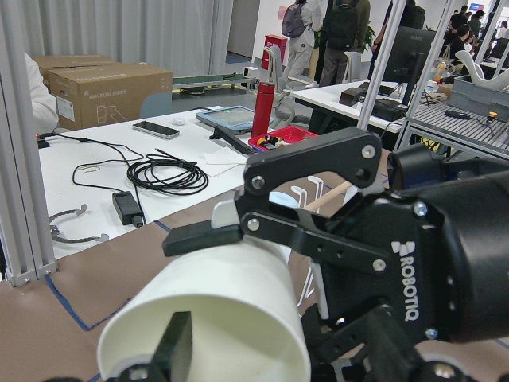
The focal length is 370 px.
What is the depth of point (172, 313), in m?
0.14
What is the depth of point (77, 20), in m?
3.22
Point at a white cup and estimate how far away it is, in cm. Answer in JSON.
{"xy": [234, 286], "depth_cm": 12.5}
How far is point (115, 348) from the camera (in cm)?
13.9
